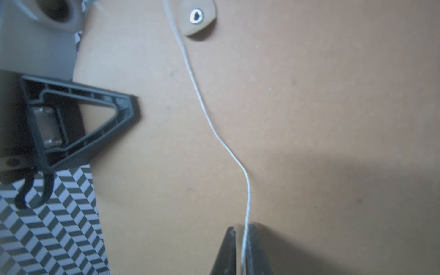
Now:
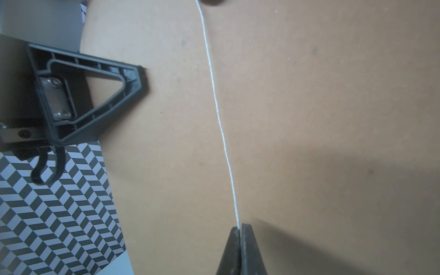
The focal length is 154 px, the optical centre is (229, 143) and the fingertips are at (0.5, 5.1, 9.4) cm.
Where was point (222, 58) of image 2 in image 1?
[208, 88]
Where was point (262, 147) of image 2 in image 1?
[250, 171]
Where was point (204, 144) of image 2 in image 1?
[192, 169]
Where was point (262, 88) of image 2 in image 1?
[246, 116]
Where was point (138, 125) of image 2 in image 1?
[129, 150]
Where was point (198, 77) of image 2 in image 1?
[186, 105]
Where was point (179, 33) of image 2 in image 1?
[168, 65]
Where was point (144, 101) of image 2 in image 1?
[135, 127]
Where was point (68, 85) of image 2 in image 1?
[60, 112]
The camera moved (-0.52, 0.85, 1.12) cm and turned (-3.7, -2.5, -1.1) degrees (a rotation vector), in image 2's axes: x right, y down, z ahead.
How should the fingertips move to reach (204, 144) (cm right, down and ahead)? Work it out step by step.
In image 1: (192, 169)
Lens distortion: small, but non-square pixels can throw off triangulation
Depth by eye ≈ 10.3 cm
Right of the camera = (x - centre x) × depth / focal length = (204 - 229) × 10.3 / 154 = -1.7 cm
Down from the camera = (y - centre y) × depth / focal length = (144 - 143) × 10.3 / 154 = 0.1 cm
From the fingertips = (right, down, depth) - fingertips = (-1.7, 0.1, 10.3) - (0.5, 5.1, 9.4) = (-2.2, -5.0, 0.9) cm
Between the fingers? no
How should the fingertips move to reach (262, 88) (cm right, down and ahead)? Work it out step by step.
In image 1: (246, 116)
Lens distortion: small, but non-square pixels can throw off triangulation
Depth by eye ≈ 8.4 cm
Right of the camera ≈ 1.8 cm
Down from the camera ≈ -2.8 cm
From the fingertips = (right, down, depth) - fingertips = (1.8, -2.8, 8.4) - (0.5, 5.1, 9.4) = (1.3, -7.9, -1.0) cm
Between the fingers? no
